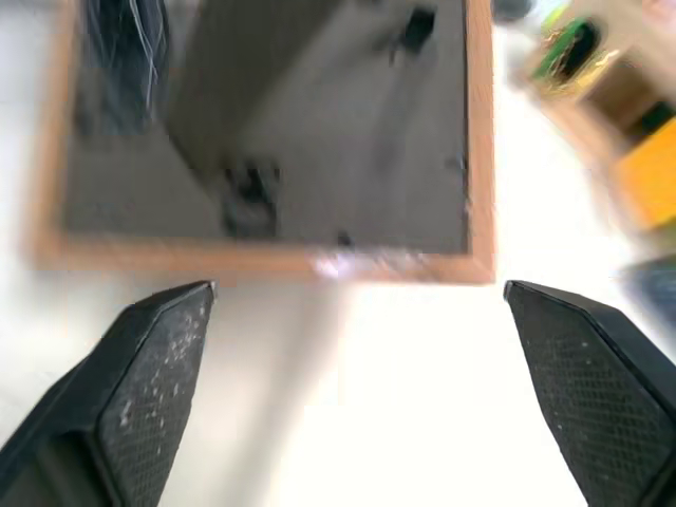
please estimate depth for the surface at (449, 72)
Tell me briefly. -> About 0.159 m.
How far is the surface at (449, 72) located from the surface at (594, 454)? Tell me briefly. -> Approximately 0.137 m.
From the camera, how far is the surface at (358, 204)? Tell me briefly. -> That's 0.151 m.
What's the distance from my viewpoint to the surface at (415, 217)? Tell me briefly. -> I'd say 0.151 m.
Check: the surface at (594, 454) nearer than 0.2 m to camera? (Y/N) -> Y
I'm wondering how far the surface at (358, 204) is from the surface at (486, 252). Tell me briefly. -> Somewhere around 0.049 m.
